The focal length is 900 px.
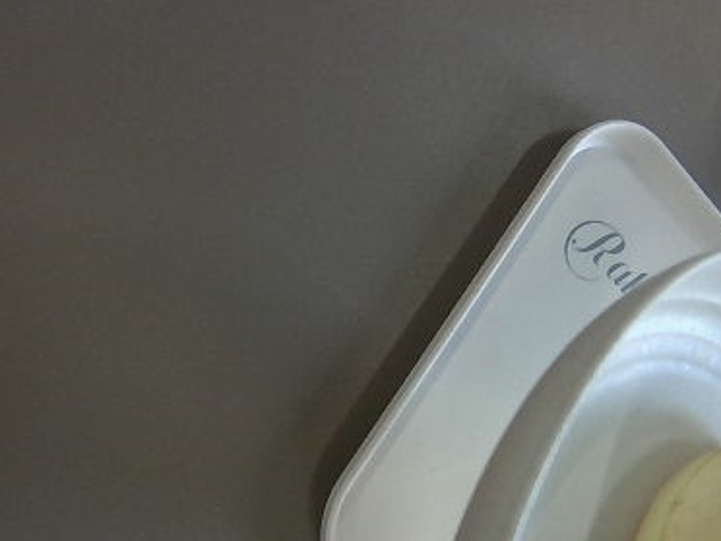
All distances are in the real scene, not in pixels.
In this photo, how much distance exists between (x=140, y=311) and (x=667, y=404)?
0.529ft

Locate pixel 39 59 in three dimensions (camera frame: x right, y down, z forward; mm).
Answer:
(-96, -63, 272)

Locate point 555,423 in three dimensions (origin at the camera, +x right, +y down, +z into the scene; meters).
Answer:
(0.035, 0.028, 0.163)

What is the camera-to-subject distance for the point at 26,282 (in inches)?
10.65

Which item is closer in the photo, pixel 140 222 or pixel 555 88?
pixel 140 222

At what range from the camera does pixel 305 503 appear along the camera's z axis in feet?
1.03

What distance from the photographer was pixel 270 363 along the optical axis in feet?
1.01

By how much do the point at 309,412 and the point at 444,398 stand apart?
0.06 meters

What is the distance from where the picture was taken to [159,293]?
0.951 ft

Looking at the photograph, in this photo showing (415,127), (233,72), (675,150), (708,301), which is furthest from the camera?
(675,150)

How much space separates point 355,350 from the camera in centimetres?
32.3

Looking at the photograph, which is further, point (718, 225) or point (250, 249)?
point (718, 225)

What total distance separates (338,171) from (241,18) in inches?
2.37

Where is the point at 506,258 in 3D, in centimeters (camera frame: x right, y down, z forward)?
(5.7, -0.4, 35.1)

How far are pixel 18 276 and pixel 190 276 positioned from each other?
0.05m

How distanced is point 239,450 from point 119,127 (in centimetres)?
11.3

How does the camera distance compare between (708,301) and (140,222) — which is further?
(140,222)

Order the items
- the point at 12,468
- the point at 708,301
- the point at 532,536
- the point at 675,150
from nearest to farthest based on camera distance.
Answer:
the point at 532,536
the point at 708,301
the point at 12,468
the point at 675,150

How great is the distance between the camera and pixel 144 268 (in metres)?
0.29

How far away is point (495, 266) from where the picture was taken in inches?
13.44

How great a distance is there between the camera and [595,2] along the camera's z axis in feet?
1.22

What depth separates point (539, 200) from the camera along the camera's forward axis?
349 mm

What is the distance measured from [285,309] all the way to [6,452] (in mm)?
100
